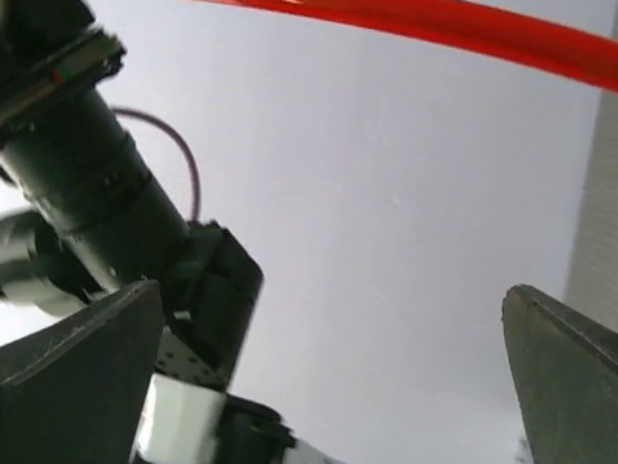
I need the actual distance from the surface at [409, 228] to the surface at [268, 460], not the on-screen one.
A) 0.46 m
B) 0.27 m
Answer: A)
Is the surface at [156, 400] farther from the camera than the surface at [481, 301], or is it the other way around?
A) the surface at [481, 301]
B) the surface at [156, 400]
Answer: A)
If you measured from the camera, how much farther would the surface at [413, 117] be than the surface at [268, 460]?
A) 0.35 m
B) 0.76 m
C) 1.13 m
D) 0.51 m
Answer: A)
What depth would a depth sensor at the camera report for the surface at [409, 228]?
A) 0.33 m
B) 1.50 m
C) 0.55 m
D) 0.91 m
Answer: D)
So how far away from us is the surface at [307, 356] in this picture?
A) 1.54 m
B) 4.04 m
C) 2.49 m
D) 0.95 m
Answer: D)
How distant is the surface at [413, 117] from the surface at [481, 301]?
A) 0.21 m
B) 0.29 m
Answer: B)
Roughly how far is the surface at [156, 400] from the surface at [307, 356] in the actual scene?
A) 0.54 m
B) 1.11 m
C) 0.26 m
D) 0.13 m
Answer: A)
